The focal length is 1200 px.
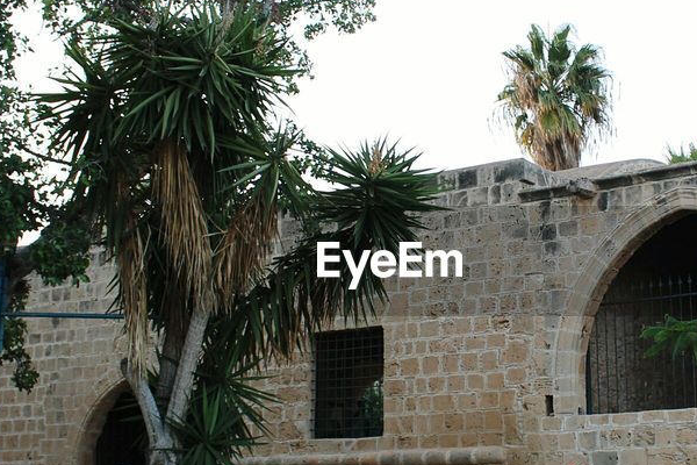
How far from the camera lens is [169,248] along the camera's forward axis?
27.7ft

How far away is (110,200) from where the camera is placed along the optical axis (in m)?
8.68

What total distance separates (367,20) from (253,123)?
200 inches

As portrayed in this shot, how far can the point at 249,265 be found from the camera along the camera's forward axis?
28.5 feet

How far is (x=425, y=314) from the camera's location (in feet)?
38.3

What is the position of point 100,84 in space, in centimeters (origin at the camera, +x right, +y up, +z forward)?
(-167, 101, 848)

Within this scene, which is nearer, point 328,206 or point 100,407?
point 328,206

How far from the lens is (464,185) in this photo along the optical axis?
11.8 m

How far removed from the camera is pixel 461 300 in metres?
11.5

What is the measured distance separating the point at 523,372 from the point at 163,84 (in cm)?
443

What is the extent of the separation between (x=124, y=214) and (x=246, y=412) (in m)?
1.64

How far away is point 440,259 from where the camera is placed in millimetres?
11713

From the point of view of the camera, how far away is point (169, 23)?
8434 mm

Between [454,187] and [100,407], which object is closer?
[454,187]

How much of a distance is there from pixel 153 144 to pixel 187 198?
0.46 metres

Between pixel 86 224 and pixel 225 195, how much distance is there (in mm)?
1209

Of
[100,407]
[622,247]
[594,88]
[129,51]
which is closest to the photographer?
[129,51]

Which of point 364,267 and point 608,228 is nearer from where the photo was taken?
point 364,267

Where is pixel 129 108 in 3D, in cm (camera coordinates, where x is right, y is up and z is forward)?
(-145, 83, 832)

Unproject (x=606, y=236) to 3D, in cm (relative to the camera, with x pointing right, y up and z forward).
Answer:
(233, -3, 1064)

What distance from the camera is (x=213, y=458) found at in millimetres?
8470

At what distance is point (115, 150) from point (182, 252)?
90 centimetres

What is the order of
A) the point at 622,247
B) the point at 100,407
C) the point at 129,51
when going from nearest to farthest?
the point at 129,51 < the point at 622,247 < the point at 100,407
